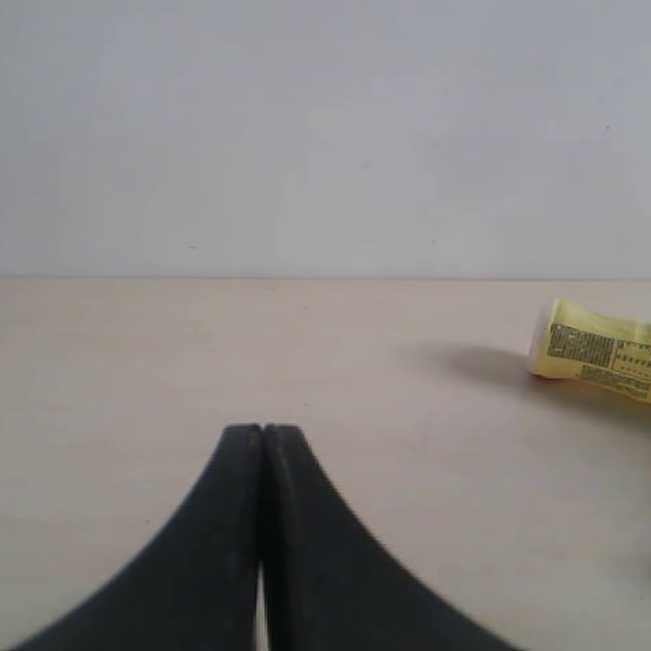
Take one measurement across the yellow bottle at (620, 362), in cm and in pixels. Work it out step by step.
True size ≈ 5.7 cm
Edges: (612, 391), (633, 320)
Apparent size = √((633 - 612)² + (391 - 320)²) = 74 px
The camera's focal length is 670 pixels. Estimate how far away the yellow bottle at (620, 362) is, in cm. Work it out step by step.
Distance from the camera = focal length × true size / apparent size = 670 × 5.7 / 74 = 51.6 cm
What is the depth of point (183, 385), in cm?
53.1
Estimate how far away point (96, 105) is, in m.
0.625
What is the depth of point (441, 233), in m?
0.710
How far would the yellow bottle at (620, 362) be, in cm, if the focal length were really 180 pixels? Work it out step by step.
Distance from the camera = focal length × true size / apparent size = 180 × 5.7 / 74 = 13.9 cm
